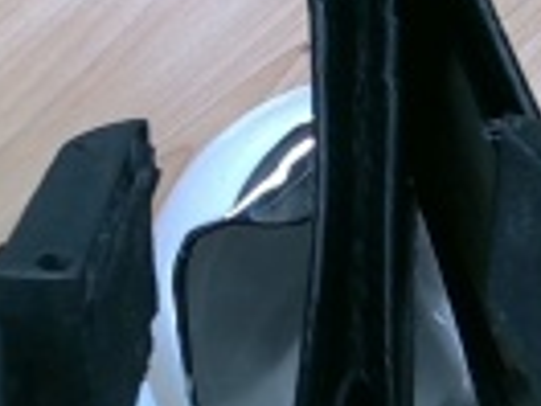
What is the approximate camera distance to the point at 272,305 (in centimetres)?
22.7

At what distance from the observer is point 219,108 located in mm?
383

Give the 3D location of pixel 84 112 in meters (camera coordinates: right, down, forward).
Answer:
(-0.082, -0.040, 0.386)

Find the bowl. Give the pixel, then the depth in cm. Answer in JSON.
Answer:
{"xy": [235, 334], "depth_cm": 22.6}

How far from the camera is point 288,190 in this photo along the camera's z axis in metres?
0.230

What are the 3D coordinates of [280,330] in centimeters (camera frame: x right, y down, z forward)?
(0.2, 3.1, 22.6)

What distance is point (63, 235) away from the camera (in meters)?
0.081

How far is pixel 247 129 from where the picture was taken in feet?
0.800

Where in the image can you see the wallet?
(370, 59)

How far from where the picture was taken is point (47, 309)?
7.5cm

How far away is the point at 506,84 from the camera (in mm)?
122

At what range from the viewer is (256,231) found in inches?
8.99
